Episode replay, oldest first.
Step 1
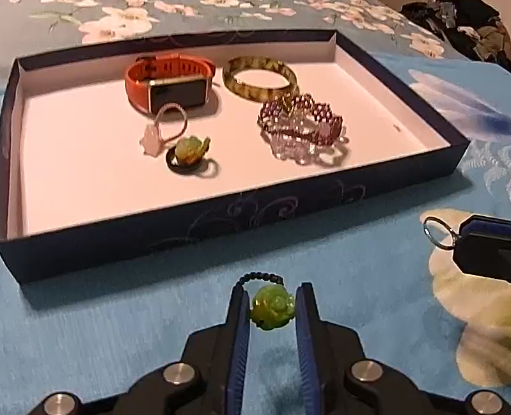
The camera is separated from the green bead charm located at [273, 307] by 12.6 cm.
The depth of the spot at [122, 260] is 18.4 cm.
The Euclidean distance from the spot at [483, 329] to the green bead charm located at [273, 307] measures 13.4 cm.
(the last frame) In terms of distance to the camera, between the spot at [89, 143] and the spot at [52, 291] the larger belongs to the spot at [89, 143].
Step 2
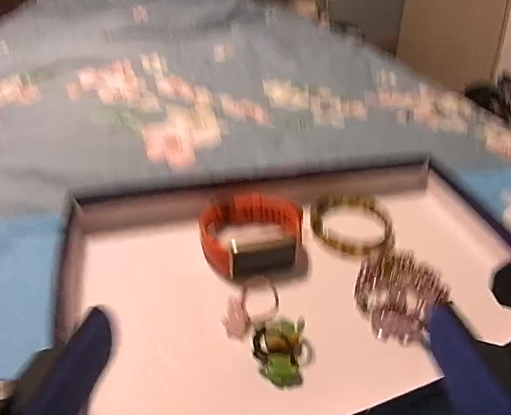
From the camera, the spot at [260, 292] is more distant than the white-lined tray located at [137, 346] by 3.8 cm.
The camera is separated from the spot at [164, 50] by 96.7 cm.
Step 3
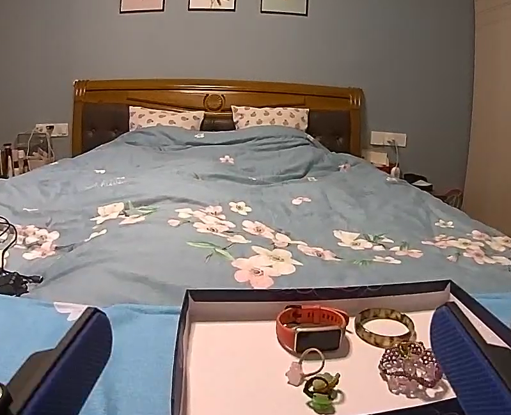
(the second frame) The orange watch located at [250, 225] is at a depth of 27.9 cm.
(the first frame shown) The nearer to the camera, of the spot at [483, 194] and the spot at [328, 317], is the spot at [328, 317].
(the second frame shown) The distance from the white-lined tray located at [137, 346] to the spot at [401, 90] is 89.9 cm.
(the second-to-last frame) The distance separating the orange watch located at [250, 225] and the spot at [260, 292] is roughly 6.2 cm.
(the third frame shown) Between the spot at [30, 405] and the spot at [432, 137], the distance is 278.0 cm.
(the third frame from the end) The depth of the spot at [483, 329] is 18.1 cm.
